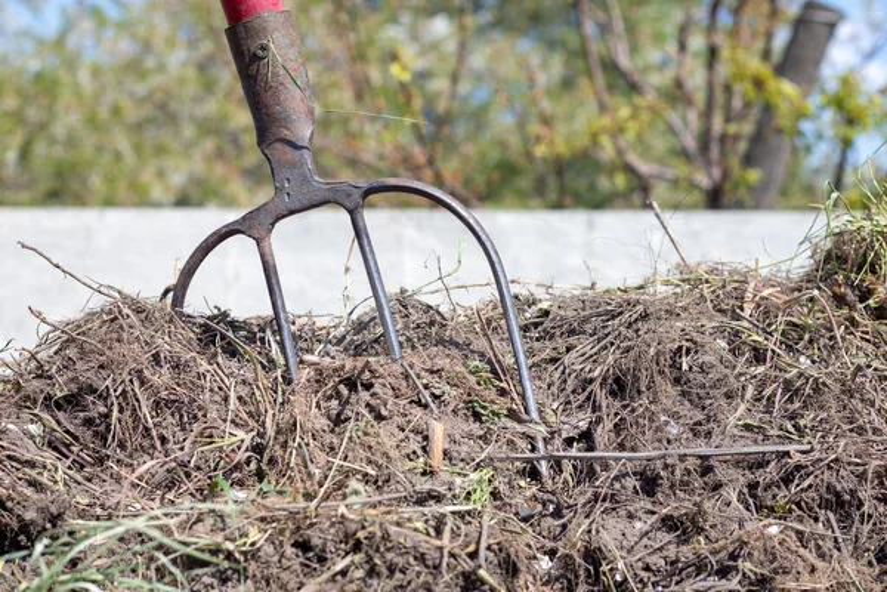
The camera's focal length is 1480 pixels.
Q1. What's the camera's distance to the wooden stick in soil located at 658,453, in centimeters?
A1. 91.9

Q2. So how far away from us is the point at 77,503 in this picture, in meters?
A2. 0.909

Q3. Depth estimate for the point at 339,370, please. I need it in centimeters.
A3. 97.0

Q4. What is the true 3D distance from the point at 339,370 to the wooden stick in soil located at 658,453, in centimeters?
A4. 21.4

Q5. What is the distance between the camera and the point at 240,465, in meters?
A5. 0.936

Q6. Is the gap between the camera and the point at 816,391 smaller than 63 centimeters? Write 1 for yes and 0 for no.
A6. 0

